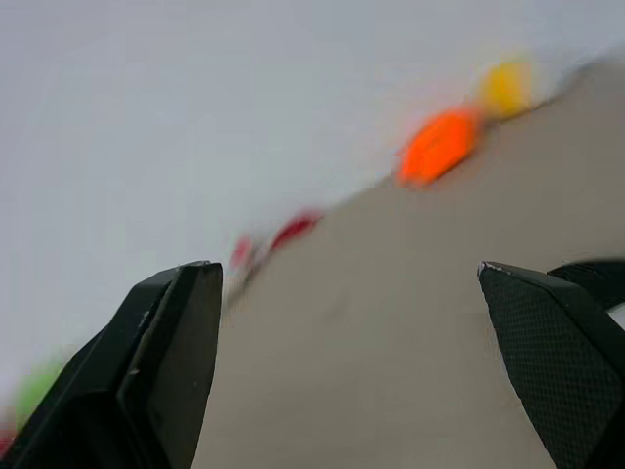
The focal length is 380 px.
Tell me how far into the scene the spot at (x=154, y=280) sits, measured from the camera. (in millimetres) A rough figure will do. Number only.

77

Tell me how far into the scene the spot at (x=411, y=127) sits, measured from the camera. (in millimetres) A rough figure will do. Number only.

487

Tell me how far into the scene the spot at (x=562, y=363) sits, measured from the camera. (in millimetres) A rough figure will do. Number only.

69

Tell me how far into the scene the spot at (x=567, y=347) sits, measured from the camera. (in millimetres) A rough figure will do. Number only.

67

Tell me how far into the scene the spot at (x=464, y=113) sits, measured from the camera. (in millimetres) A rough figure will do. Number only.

451

